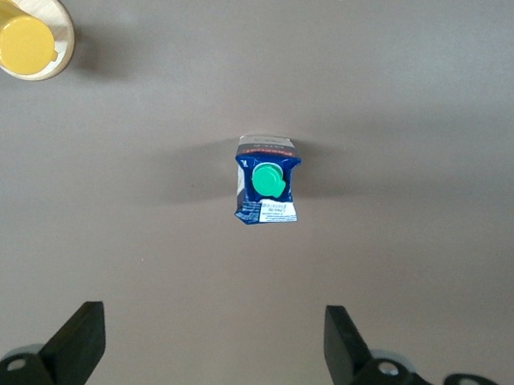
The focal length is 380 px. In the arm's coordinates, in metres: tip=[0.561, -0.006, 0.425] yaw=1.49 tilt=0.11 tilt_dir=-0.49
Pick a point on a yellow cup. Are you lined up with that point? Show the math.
Yellow cup: at (18, 41)
Going straight down, the gripper lands at: (239, 198)
Gap right in the picture: about -0.241 m
Gap up in the picture: about 0.173 m
Picture right, in the arm's axes = (cos(yaw), sin(yaw)) = (cos(1.49), sin(1.49)) = (0.081, 0.997)
Picture up, in the arm's axes = (-sin(yaw), cos(yaw)) = (-0.997, 0.081)
Move = gap right * picture right + gap up * picture up = -0.241 * (0.081, 0.997) + 0.173 * (-0.997, 0.081) = (-0.192, -0.226) m
New position = tip + move = (0.561, -0.006) + (-0.192, -0.226) = (0.369, -0.232) m
Length of the move = sqrt((-0.192)^2 + (-0.226)^2) = 0.297 m
Lined up (within 0.02 m)? 0.297 >= 0.02, so no
